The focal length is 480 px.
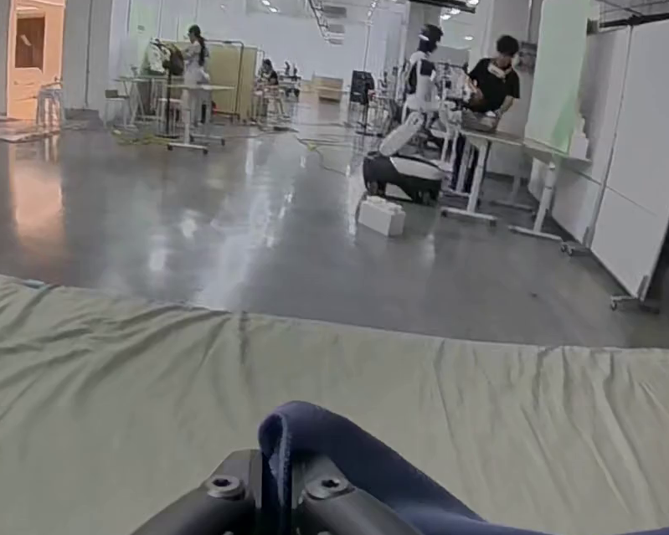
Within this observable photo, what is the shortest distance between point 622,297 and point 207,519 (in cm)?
316.6

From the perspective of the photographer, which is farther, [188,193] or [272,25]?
[272,25]

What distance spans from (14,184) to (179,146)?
2.074m

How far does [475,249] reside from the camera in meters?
3.252

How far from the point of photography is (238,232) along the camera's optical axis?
296.8 cm

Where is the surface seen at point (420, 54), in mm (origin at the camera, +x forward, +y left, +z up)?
(3814, -776, 1821)

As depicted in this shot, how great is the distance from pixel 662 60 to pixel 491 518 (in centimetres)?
311.3

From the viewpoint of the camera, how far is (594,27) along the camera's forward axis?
3.492 m

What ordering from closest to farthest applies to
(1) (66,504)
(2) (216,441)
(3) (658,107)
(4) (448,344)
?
(1) (66,504) → (2) (216,441) → (4) (448,344) → (3) (658,107)

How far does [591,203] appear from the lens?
134.66 inches

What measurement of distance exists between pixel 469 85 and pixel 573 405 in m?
3.644

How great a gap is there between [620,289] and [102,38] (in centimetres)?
676.4

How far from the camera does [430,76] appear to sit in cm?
378.6

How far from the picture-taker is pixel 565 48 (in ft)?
11.695

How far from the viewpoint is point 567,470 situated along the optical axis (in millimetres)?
678

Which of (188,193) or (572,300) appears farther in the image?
(188,193)

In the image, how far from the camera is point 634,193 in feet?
9.142

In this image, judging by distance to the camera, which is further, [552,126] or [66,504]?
[552,126]

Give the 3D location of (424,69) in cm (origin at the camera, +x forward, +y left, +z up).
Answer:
(378.3, -78.8, 166.4)

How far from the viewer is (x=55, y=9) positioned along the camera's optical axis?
5.532m

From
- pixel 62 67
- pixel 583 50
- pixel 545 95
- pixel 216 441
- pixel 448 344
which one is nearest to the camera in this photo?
pixel 216 441

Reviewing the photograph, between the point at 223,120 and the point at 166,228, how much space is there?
4.358m

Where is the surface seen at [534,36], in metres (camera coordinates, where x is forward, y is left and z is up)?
(5.132, -2.529, 2.782)
